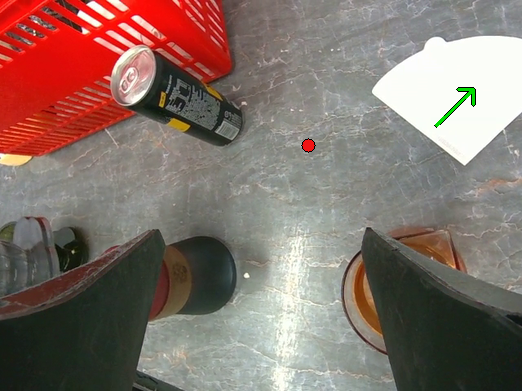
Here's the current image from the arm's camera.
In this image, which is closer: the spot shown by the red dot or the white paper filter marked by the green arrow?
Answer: white paper filter marked by the green arrow
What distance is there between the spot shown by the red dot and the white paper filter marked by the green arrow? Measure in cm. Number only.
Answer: 16.2
